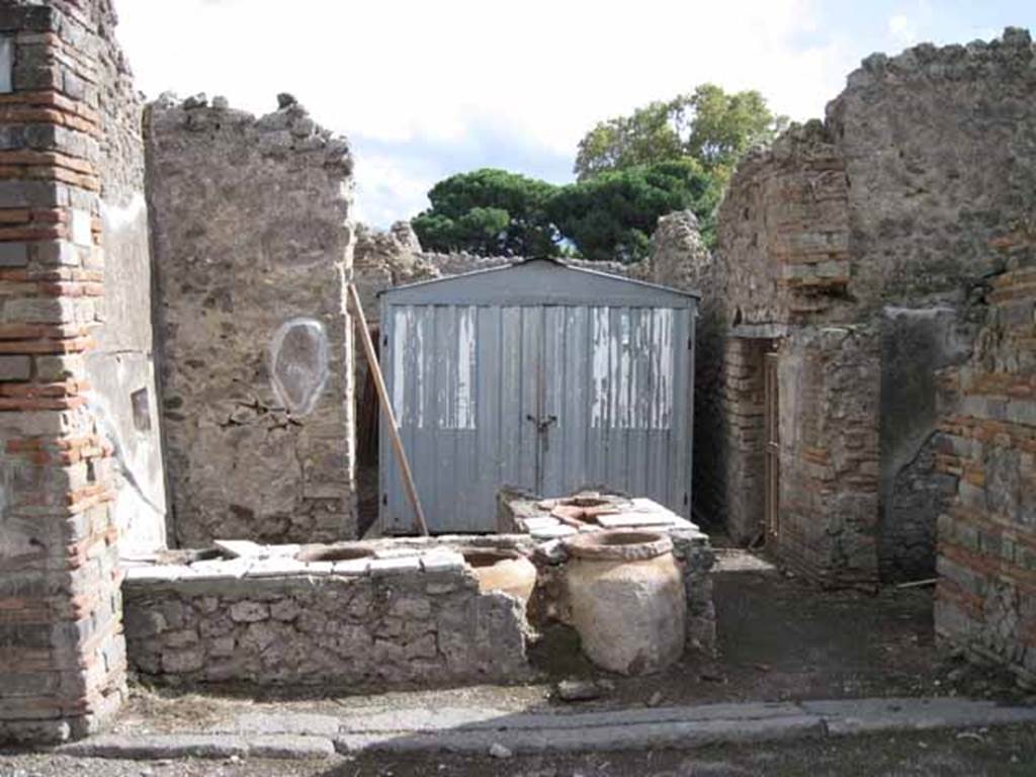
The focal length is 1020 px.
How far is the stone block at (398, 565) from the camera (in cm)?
565.2
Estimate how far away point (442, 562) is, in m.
5.695
